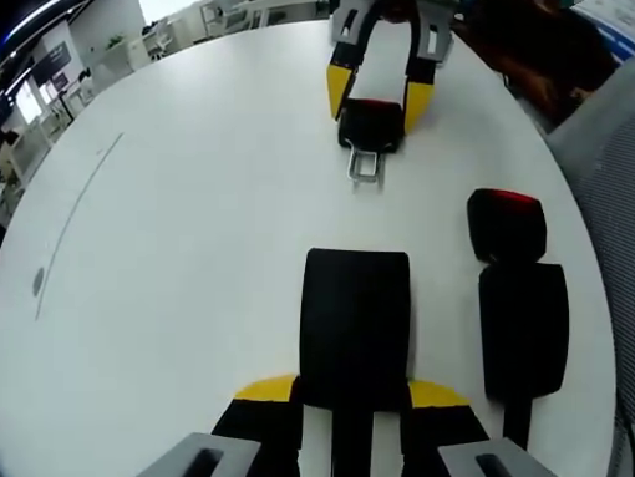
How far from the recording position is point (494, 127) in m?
0.211

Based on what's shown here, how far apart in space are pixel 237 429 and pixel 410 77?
24.4 cm

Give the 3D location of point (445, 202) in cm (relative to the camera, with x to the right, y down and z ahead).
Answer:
(8.9, -2.6, 16.8)

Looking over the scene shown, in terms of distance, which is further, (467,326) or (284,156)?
(284,156)

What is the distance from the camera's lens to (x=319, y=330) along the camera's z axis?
0.102m

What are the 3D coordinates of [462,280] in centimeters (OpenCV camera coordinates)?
(8.7, 2.5, 13.9)

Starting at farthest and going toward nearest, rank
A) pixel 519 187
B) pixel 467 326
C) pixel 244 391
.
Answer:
pixel 519 187, pixel 467 326, pixel 244 391

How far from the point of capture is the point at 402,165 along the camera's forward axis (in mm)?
189

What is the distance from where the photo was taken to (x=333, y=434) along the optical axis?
0.093 m

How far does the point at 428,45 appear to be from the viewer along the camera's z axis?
0.522ft

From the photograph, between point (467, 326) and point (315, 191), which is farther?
point (315, 191)

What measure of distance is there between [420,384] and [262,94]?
1.020ft

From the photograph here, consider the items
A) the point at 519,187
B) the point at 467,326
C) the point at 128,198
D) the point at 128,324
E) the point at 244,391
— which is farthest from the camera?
the point at 128,198

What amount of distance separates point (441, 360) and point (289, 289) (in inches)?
3.72

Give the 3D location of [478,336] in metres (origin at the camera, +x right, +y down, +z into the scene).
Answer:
(0.091, 0.056, 0.121)

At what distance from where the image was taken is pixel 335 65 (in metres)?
0.187

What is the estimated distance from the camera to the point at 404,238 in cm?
15.8

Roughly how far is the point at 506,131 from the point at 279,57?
0.331 m

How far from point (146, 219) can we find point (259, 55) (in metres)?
0.334

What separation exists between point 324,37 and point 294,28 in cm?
13.9

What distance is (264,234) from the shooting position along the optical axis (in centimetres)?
17.0

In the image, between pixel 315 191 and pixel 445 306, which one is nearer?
pixel 445 306

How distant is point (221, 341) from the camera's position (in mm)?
138
